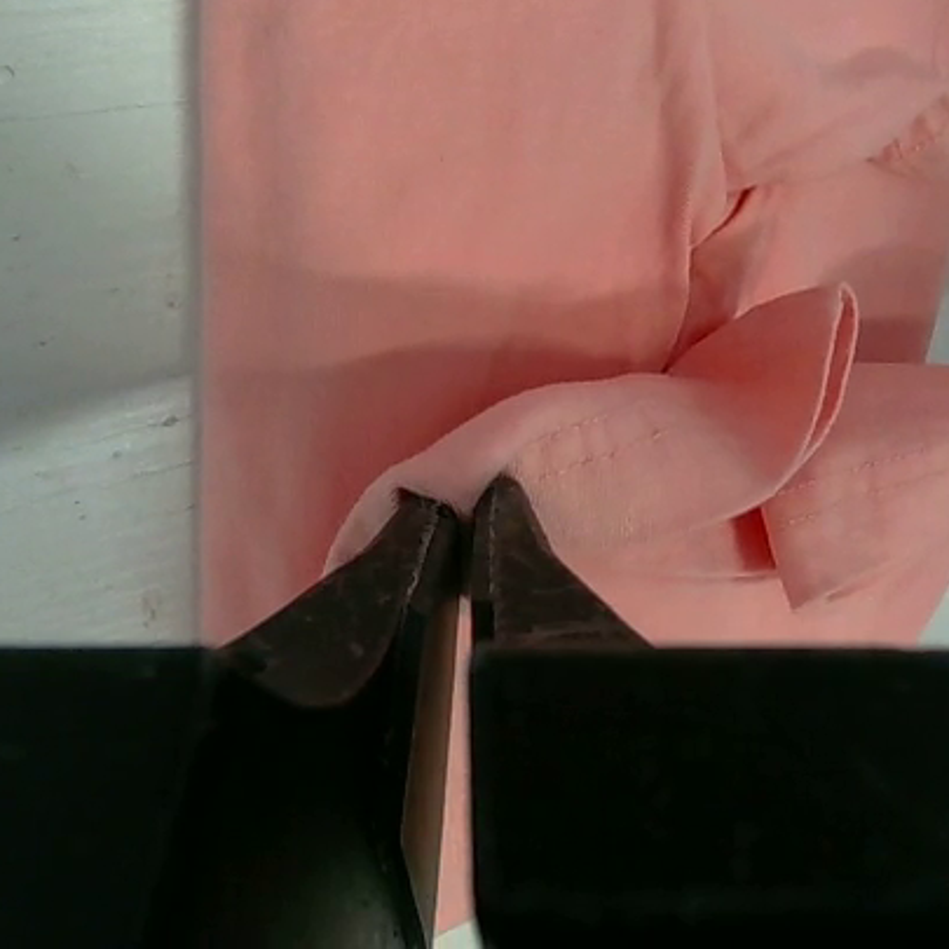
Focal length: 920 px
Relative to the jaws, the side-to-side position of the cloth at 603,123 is 1.0 in to the right.
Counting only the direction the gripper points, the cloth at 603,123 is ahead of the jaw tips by 3.0 in.
